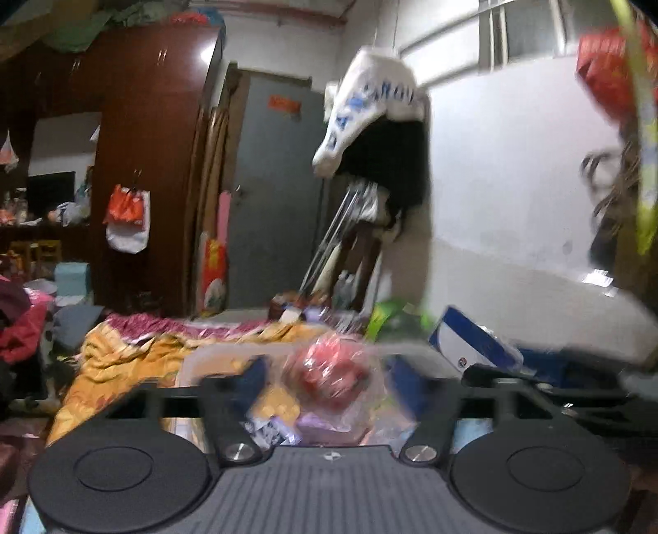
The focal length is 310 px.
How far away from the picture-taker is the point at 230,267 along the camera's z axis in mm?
2513

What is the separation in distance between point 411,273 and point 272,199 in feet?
5.192

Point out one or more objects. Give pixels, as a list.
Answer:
- white basket (218, 357)

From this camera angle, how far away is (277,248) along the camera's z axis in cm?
260.6

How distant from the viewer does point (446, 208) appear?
1088 millimetres

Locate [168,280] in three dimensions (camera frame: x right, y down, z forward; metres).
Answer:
(-1.188, -0.082, 2.058)

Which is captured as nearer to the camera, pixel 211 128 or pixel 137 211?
pixel 137 211

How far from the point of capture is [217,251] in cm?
232.6

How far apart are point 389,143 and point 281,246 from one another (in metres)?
1.660

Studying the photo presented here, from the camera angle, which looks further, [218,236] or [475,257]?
[218,236]

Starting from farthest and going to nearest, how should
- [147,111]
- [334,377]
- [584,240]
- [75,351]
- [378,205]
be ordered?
[147,111], [378,205], [75,351], [584,240], [334,377]

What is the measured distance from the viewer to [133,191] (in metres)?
1.778

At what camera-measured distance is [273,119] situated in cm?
222.8

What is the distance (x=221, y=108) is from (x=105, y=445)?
2.805m

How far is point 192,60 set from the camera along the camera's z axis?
158.7 cm

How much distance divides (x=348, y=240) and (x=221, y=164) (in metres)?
1.379

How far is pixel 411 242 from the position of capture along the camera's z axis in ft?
4.299

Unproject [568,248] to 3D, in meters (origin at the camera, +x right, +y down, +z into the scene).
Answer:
(0.615, -0.110, 0.604)
